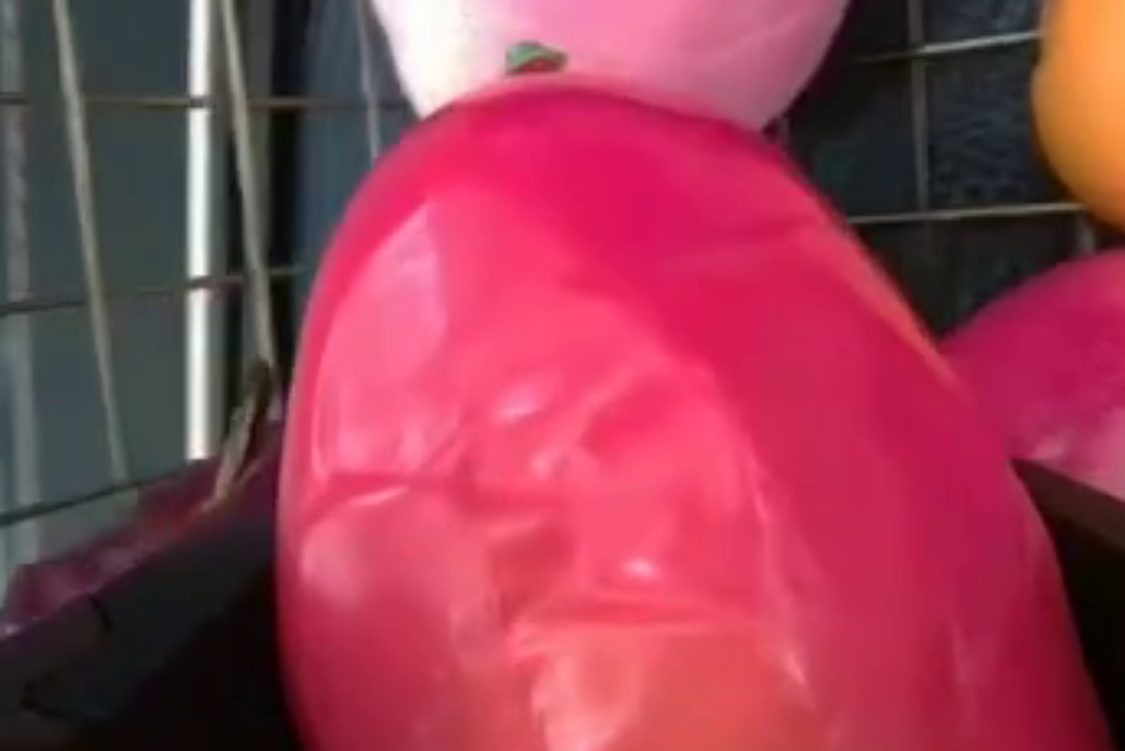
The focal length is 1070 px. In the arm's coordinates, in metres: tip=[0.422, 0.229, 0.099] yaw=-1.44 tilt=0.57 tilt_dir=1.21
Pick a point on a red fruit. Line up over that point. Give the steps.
Red fruit: pixel (654, 542)
Going straight down, the gripper lands at: (665, 510)
Offset right in the image ≈ 0.017 m
Offset up in the image ≈ 0.009 m, ignoring height (the point only appears below the landing spot because of the viewpoint)
Image right, in the arm's axes = (cos(yaw), sin(yaw)) = (cos(-1.44), sin(-1.44)) = (0.130, -0.991)
Image up, in the arm's axes = (-sin(yaw), cos(yaw)) = (0.991, 0.130)
Move = offset right · image right + offset up · image up = 0.017 · (0.130, -0.991) + 0.009 · (0.991, 0.130) = (0.011, -0.016) m
Goal = tip + move = (0.422, 0.229) + (0.011, -0.016) = (0.433, 0.213) m
Length of the move = √(0.011² + (-0.016)²) = 0.019 m
Lined up before moving (within 0.02 m)? 0.019 < 0.02, so yes
